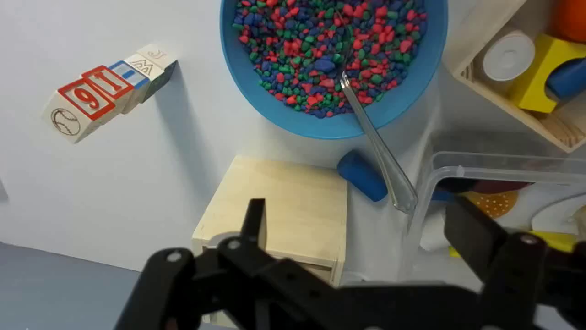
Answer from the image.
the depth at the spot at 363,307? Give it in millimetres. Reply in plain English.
Estimated at 79 mm.
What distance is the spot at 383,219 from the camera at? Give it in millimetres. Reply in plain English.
Depth: 450 mm.
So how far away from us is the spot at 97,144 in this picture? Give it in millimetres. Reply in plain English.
Somewhere near 449 mm.
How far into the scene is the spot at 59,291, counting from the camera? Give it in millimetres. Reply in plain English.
587 mm, roughly.
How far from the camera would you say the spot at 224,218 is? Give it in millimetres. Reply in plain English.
Somewhere near 332 mm.
